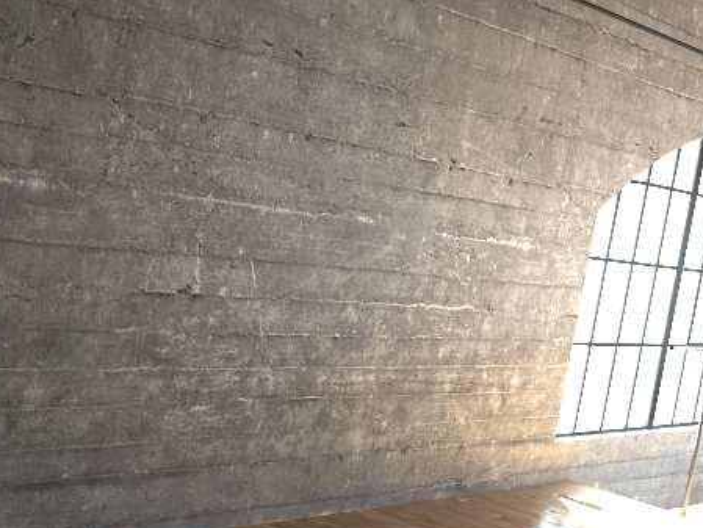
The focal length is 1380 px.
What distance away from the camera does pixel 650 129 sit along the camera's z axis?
23.9ft

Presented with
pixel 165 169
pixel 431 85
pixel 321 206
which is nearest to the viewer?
pixel 165 169

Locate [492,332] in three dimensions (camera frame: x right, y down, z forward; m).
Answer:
(0.63, 0.31, 6.37)

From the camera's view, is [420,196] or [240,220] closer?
[240,220]

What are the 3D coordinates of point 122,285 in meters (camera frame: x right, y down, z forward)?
(-0.74, 0.07, 4.40)

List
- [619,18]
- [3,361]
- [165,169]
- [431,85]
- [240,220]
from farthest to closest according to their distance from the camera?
[619,18]
[431,85]
[240,220]
[165,169]
[3,361]

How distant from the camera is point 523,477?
6.87 m

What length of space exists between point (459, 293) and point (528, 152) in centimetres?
76

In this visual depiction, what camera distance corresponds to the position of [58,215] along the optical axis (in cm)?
413

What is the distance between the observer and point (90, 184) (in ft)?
13.8

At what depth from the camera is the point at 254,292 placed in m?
4.95

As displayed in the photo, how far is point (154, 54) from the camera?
432 centimetres

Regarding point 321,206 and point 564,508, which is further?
point 564,508

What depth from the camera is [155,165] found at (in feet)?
14.5

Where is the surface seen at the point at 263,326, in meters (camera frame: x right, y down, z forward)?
(-0.32, 0.23, 5.03)

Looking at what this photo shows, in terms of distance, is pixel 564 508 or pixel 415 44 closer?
pixel 415 44

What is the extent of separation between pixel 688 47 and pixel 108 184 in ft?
12.6

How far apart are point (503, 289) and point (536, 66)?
1.01 metres

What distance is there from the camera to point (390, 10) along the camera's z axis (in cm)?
529

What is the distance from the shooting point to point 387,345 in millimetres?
5704

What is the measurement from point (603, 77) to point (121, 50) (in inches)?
127

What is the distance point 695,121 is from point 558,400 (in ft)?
5.98

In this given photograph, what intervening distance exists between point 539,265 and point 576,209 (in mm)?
394
